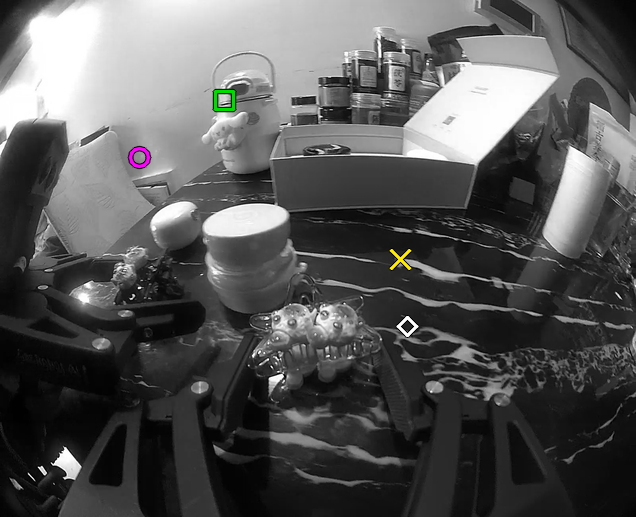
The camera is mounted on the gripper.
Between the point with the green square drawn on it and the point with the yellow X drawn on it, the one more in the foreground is the point with the yellow X drawn on it.
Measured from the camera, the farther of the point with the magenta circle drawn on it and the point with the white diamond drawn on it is the point with the magenta circle drawn on it.
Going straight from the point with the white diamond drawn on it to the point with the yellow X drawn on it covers 64mm.
